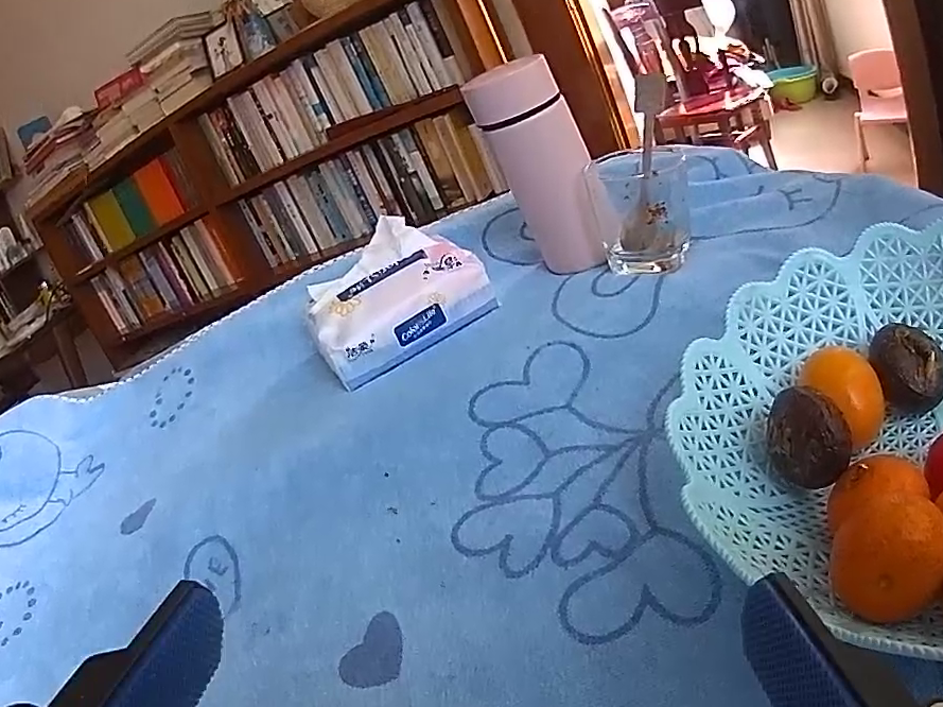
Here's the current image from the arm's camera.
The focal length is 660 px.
Would a ruler show the tissue box @ (399, 318) as wider than 5.7 centimetres? Return JSON. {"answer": true}
what is distance of the pink thermos @ (526, 175) to the camera
Give it in centimetres. Return JSON. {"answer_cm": 44.3}
How far apart are the tissue box @ (399, 318) and the pink thermos @ (526, 175) in real space, point to point in centimetres? Return JSON. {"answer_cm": 13.5}
Please estimate how far the spoon @ (638, 218) lies from the oranges @ (892, 557). Give it in centimetres. Return JSON. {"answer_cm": 31.6}
